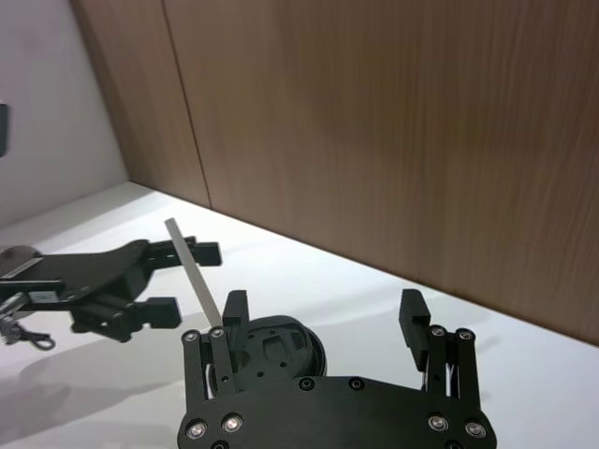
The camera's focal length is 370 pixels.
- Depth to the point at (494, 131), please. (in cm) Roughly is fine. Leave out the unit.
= 36
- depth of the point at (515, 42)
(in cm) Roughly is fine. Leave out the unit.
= 32
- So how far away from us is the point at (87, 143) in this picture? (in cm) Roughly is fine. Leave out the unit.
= 87
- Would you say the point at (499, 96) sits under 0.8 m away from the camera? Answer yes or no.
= yes
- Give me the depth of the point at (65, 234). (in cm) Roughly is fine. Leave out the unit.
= 70
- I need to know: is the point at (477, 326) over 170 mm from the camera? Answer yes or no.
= yes
